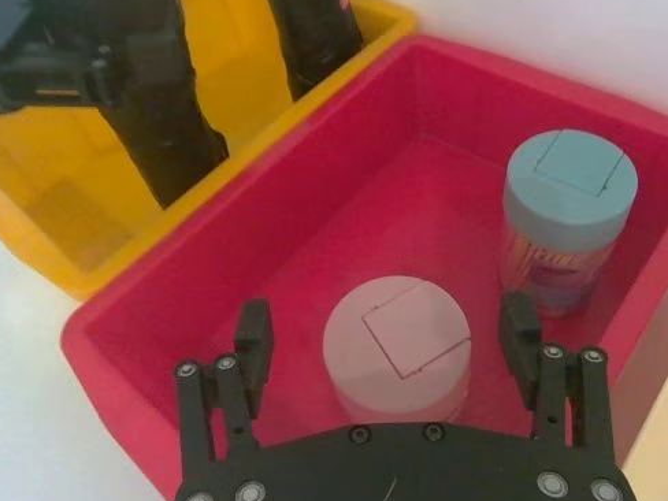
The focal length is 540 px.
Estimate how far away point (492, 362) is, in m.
0.255
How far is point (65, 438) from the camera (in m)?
0.265
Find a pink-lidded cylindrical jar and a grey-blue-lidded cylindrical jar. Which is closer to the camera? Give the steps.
Pink-lidded cylindrical jar: at (399, 349), depth ≈ 17.7 cm
Grey-blue-lidded cylindrical jar: at (570, 190), depth ≈ 20.4 cm
Compare the depths: 17.7 < 20.4
Answer: pink-lidded cylindrical jar
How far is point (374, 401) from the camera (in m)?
0.170
